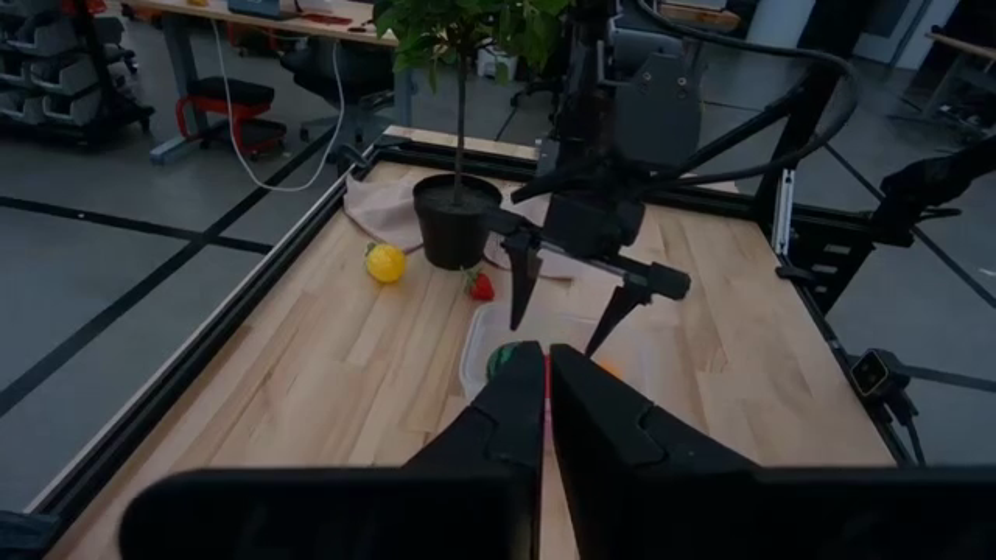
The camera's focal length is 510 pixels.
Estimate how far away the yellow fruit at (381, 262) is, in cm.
65.4
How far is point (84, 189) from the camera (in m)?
2.298
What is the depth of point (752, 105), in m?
4.589
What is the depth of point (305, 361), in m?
0.538
